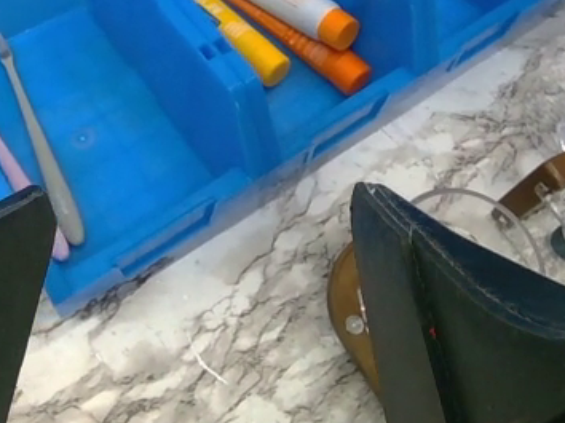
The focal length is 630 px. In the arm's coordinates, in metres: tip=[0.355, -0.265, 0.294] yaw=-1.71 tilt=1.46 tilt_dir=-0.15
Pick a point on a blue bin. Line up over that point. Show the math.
Blue bin: at (169, 139)
Where the gripper would land: (168, 399)
Offset right in the picture ≈ -0.007 m
Offset up in the picture ≈ 0.177 m
Picture right, in the arm's axes = (cos(yaw), sin(yaw)) = (cos(-1.71), sin(-1.71)) = (-0.139, -0.990)
Picture up, in the arm's axes = (-sin(yaw), cos(yaw)) = (0.990, -0.139)
Move = offset right × picture right + offset up × picture up = -0.007 × (-0.139, -0.990) + 0.177 × (0.990, -0.139) = (0.176, -0.018) m
Target = tip + move = (0.355, -0.265) + (0.176, -0.018) = (0.531, -0.283) m
Length of the move = √(0.176² + (-0.018)²) = 0.177 m
Lined up before the move (within 0.02 m)? 0.177 ≥ 0.02, so no
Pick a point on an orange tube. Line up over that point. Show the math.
Orange tube: at (340, 67)
Where the gripper would land: (168, 399)
Offset right in the picture ≈ 0.122 m
Offset up in the picture ≈ 0.234 m
Picture right, in the arm's axes = (cos(yaw), sin(yaw)) = (cos(-1.71), sin(-1.71)) = (-0.139, -0.990)
Picture up, in the arm's axes = (-sin(yaw), cos(yaw)) = (0.990, -0.139)
Move = offset right × picture right + offset up × picture up = 0.122 × (-0.139, -0.990) + 0.234 × (0.990, -0.139) = (0.215, -0.153) m
Target = tip + move = (0.355, -0.265) + (0.215, -0.153) = (0.570, -0.418) m
Length of the move = √(0.215² + (-0.153)²) = 0.264 m
Lined up before the move (within 0.02 m)? 0.264 ≥ 0.02, so no
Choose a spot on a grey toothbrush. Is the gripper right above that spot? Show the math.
Grey toothbrush: at (67, 214)
Where the gripper would land: (168, 399)
Offset right in the picture ≈ -0.072 m
Offset up in the picture ≈ 0.112 m
Picture right, in the arm's axes = (cos(yaw), sin(yaw)) = (cos(-1.71), sin(-1.71)) = (-0.139, -0.990)
Picture up, in the arm's axes = (-sin(yaw), cos(yaw)) = (0.990, -0.139)
Move = offset right × picture right + offset up × picture up = -0.072 × (-0.139, -0.990) + 0.112 × (0.990, -0.139) = (0.121, 0.056) m
Target = tip + move = (0.355, -0.265) + (0.121, 0.056) = (0.476, -0.209) m
Length of the move = √(0.121² + 0.056²) = 0.133 m
Lined up (within 0.02 m)? 0.133 ≥ 0.02, so no
